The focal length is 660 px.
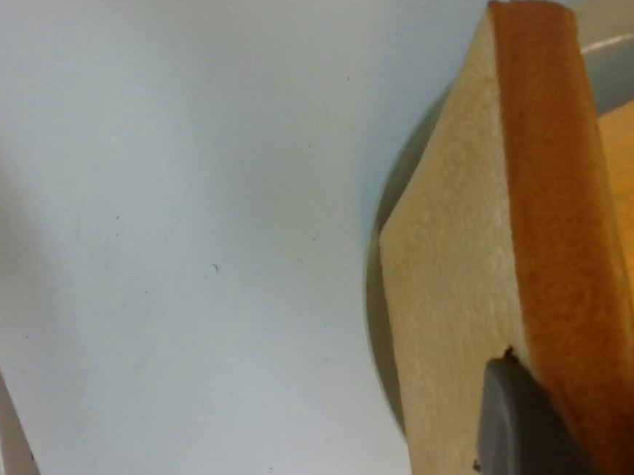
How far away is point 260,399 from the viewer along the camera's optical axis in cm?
28.1

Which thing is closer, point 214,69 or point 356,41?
point 356,41

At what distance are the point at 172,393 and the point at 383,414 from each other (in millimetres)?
102

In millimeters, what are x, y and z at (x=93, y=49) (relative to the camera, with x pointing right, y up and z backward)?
(-112, 95, -332)

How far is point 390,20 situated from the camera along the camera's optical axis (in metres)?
0.26

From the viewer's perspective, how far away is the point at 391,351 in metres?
0.24

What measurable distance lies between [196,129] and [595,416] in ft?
0.80

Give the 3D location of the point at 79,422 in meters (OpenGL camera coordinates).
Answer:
(-0.118, -0.092, -0.325)

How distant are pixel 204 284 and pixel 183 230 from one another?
28mm

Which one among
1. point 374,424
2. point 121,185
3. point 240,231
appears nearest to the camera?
point 374,424

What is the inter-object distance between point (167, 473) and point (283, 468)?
0.06m

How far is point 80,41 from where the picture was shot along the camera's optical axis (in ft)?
1.10

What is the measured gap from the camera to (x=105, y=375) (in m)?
0.32

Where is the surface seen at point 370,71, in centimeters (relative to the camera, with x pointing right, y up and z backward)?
(2.1, 6.6, -26.5)

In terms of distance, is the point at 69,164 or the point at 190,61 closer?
the point at 190,61

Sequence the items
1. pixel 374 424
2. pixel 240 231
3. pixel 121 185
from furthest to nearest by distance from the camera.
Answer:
1. pixel 121 185
2. pixel 240 231
3. pixel 374 424

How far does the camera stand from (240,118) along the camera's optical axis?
0.957 ft

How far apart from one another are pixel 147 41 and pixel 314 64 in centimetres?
9.3

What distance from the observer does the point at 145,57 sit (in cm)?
31.7

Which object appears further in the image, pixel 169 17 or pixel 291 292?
pixel 169 17

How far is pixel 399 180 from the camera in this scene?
0.790ft

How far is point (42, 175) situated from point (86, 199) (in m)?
0.04

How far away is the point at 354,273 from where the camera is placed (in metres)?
0.26
